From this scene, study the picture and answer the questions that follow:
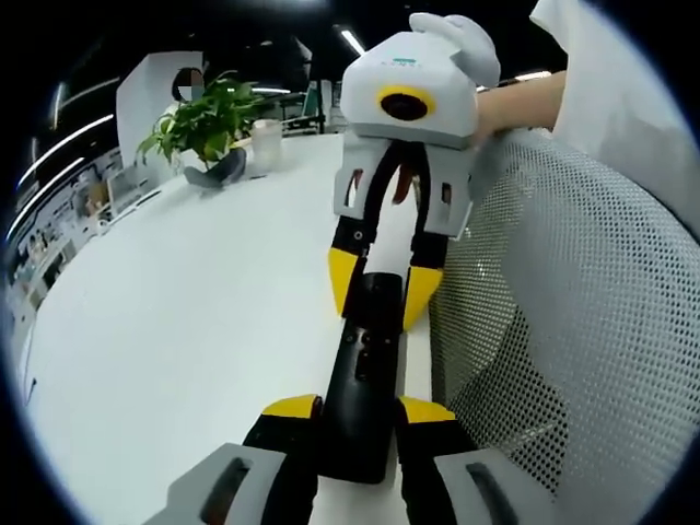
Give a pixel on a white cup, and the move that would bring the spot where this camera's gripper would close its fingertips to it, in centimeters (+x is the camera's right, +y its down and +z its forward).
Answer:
[263,148], offset (-24.2, -38.2, 33.5)

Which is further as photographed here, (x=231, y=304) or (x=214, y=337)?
(x=231, y=304)

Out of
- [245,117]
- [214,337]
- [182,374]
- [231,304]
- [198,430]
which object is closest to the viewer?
[198,430]

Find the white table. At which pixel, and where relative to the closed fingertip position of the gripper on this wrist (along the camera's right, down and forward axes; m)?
(175,328), offset (-0.171, -0.008, 0.035)

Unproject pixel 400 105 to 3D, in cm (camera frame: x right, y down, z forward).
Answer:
(1.7, -7.9, 7.9)

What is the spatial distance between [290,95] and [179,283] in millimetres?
7312

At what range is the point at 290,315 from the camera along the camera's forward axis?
0.177 m

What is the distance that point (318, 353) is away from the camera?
153 millimetres

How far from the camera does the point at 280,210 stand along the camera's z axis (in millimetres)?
328

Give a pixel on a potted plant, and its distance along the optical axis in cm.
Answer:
(202, 126), 36.8 cm

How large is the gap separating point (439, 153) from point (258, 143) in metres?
0.521

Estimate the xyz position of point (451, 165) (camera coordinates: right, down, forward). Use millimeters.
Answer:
(52, -69, 116)

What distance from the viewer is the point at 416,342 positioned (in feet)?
0.520

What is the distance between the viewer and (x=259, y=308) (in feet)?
0.595

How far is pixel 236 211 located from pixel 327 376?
0.329 metres

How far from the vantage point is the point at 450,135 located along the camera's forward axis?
0.096 meters

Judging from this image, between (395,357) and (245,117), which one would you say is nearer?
(395,357)

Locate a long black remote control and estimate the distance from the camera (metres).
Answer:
(365, 366), 0.116 metres

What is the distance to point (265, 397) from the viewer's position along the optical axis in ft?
0.413

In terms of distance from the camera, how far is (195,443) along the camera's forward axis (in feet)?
0.302

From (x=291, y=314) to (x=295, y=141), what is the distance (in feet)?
3.947
